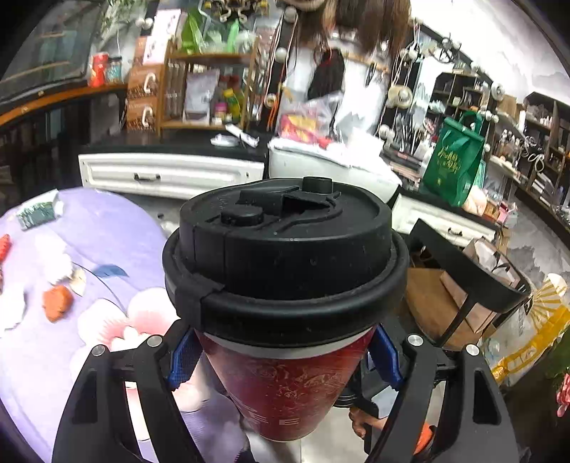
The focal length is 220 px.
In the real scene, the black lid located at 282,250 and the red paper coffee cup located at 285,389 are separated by 5.8cm, point to point.
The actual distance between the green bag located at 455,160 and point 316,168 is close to 55.2cm.
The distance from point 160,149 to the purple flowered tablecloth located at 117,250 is 47.4cm.
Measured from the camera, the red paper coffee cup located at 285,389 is 7.0cm away.
